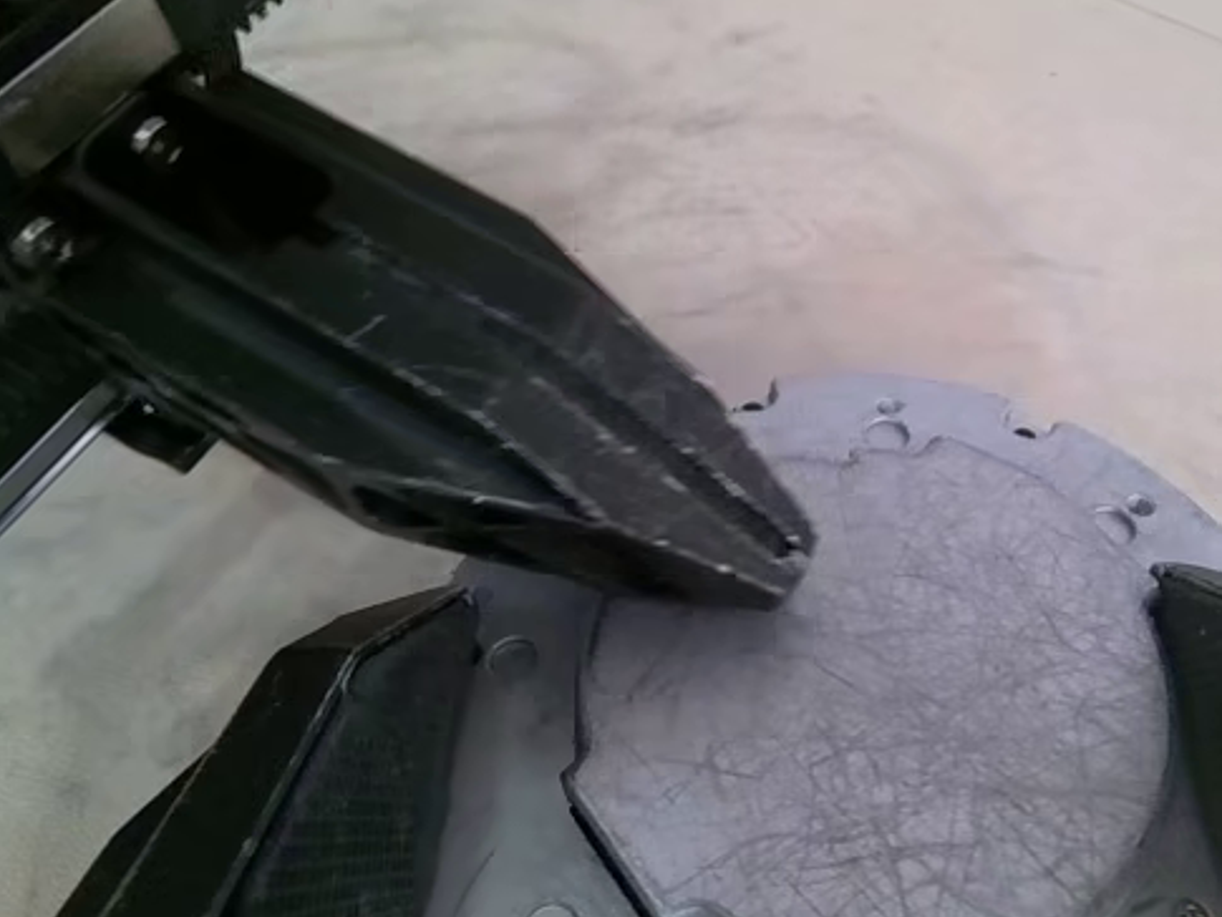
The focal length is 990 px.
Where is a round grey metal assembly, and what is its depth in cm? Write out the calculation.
Position in the image: (850, 860)
Endpoints: (459, 757), (1175, 757)
Apparent size = 1175 - 459 = 716 px
True size ≈ 6.4 cm
Depth = focal length × true size / apparent size = 990 × 6.4 / 716 = 8.8 cm
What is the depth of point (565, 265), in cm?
9.1
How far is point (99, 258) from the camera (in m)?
0.088
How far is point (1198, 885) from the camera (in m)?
0.081
